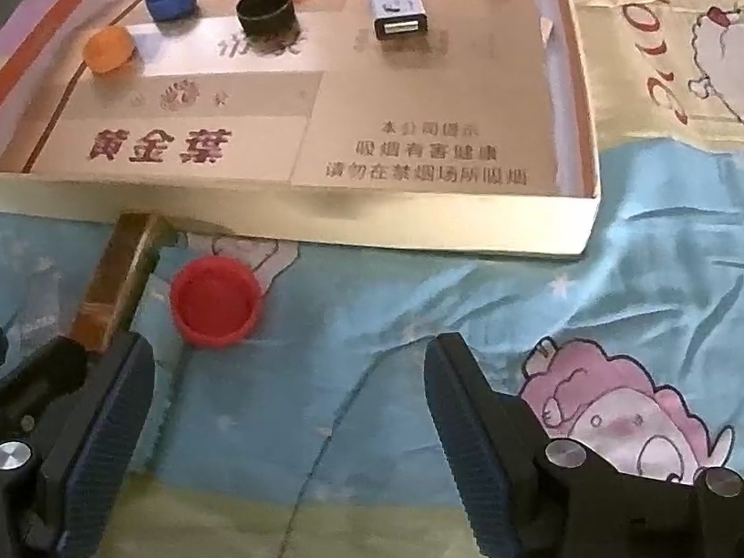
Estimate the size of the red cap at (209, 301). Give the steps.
Real span ~ 3.1 cm
Edges: (170, 301), (261, 301)
Span in the image = 261 - 170 = 91 px
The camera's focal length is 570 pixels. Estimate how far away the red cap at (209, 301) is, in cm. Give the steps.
Distance = focal length * real span / span in the image = 570 * 3.1 / 91 = 19.4 cm
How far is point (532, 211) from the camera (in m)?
0.158
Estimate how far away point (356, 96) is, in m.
0.243
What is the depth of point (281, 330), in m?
0.184
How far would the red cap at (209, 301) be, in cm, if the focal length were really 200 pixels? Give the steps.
Distance = focal length * real span / span in the image = 200 * 3.1 / 91 = 6.8 cm
